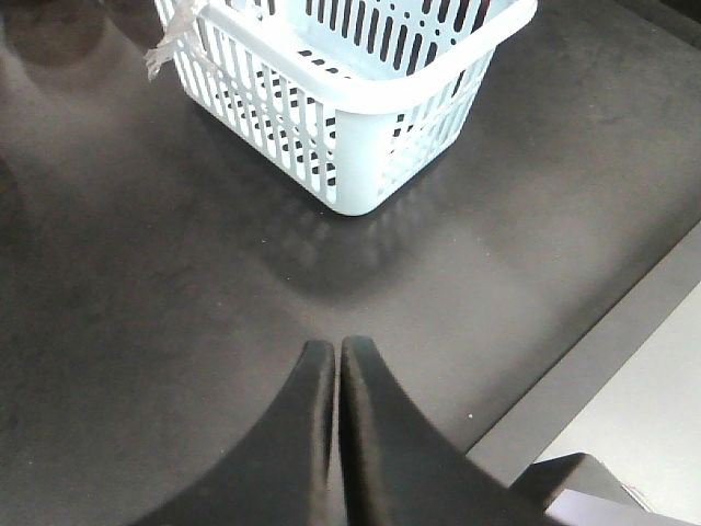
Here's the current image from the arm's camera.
For my depth test, please say which of the spot at pixel (254, 162) and the spot at pixel (383, 442) is the farther object. Reply in plain English.
For the spot at pixel (254, 162) versus the spot at pixel (383, 442), the deeper object is the spot at pixel (254, 162).

Would the spot at pixel (162, 372) be more than 30 inches from the camera in this shot?
No.

What's the camera's distance to the spot at pixel (300, 321)? Reply in plain English.
Looking through the camera, the spot at pixel (300, 321) is about 15.0 inches away.

From this vantage point, how far off is the spot at pixel (662, 313)? Reply in plain English.
The distance from the camera to the spot at pixel (662, 313) comes out to 15.1 inches.

